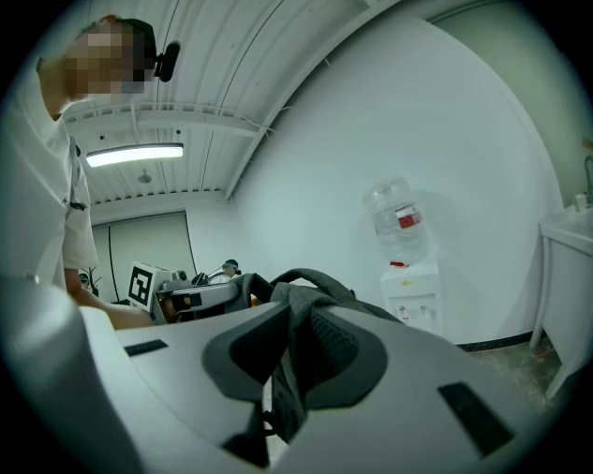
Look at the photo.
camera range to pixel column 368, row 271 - 102.0 centimeters
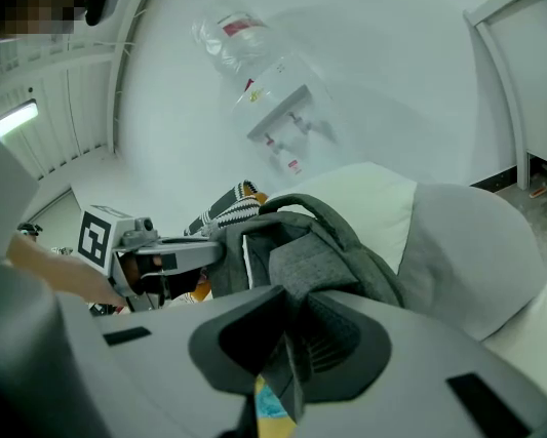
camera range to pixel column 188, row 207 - 168.2 centimeters
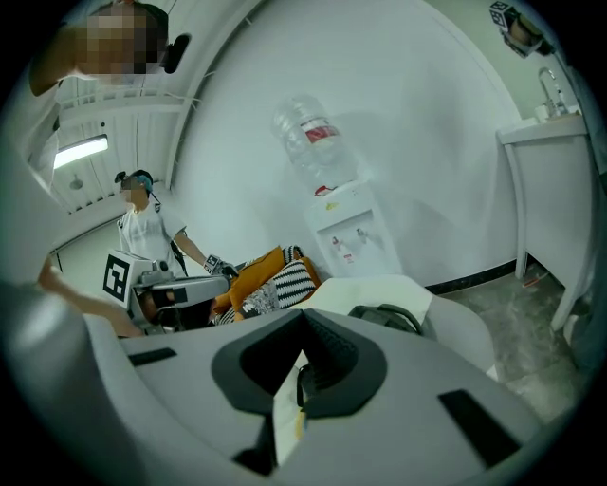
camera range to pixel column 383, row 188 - 66.7 centimeters
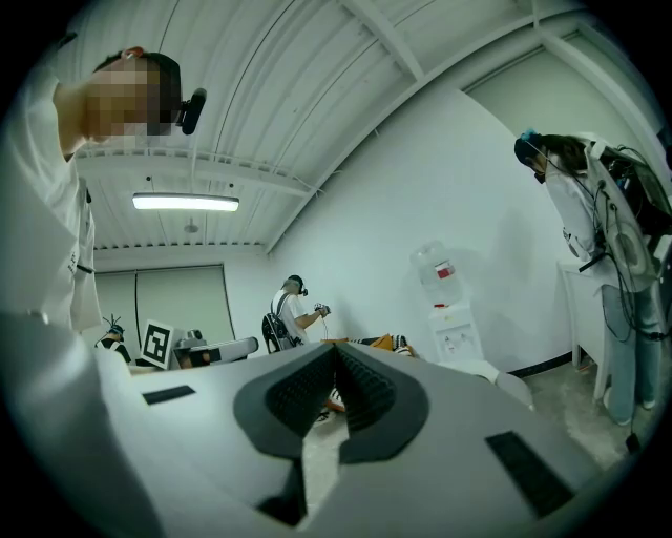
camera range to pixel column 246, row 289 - 279.2 centimeters
